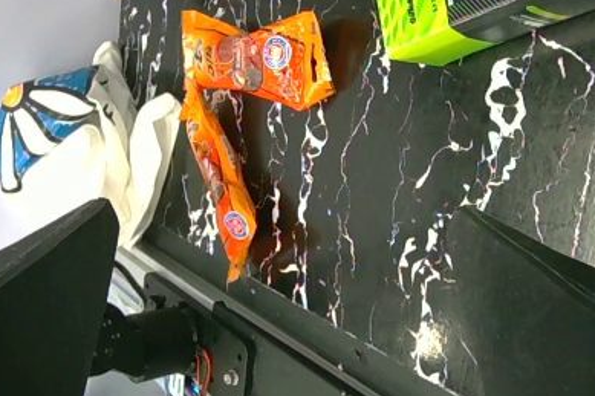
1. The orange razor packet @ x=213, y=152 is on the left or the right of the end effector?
Left.
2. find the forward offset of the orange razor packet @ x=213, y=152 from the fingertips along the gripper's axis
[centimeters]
About 25.3cm.
